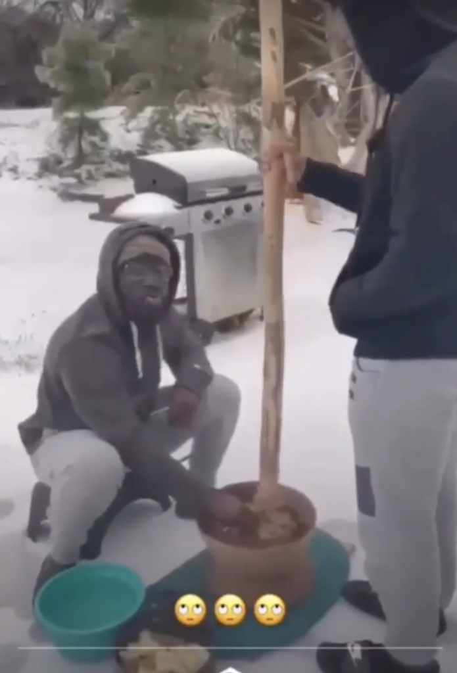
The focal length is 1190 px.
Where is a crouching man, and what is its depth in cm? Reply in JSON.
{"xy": [126, 399], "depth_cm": 343.4}
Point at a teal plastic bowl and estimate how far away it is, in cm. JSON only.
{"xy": [88, 609], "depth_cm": 351.8}
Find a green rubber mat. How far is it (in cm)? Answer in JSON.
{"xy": [251, 628], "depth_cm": 345.8}
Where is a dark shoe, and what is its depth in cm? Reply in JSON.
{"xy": [373, 602], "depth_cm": 342.8}
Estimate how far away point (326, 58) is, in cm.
325.1
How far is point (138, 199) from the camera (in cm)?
335.3
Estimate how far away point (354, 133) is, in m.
3.24
